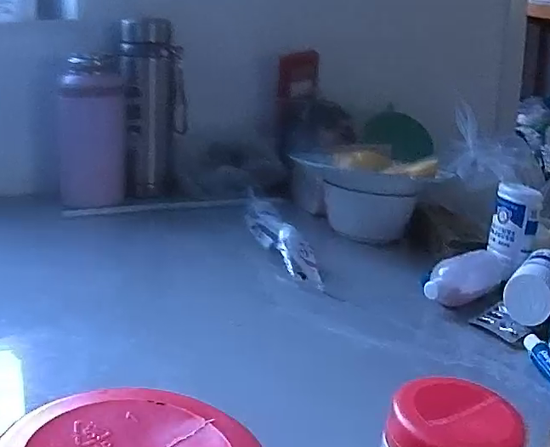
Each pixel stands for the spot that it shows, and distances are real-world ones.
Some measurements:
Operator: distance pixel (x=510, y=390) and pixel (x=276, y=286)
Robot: 0.223 meters
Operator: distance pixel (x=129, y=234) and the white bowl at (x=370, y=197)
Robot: 0.261 meters
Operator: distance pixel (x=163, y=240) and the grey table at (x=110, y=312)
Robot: 0.177 meters
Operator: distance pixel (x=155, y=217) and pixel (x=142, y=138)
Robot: 0.125 meters
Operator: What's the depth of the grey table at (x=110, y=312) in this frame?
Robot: 0.478 meters
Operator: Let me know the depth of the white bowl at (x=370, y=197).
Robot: 0.691 meters
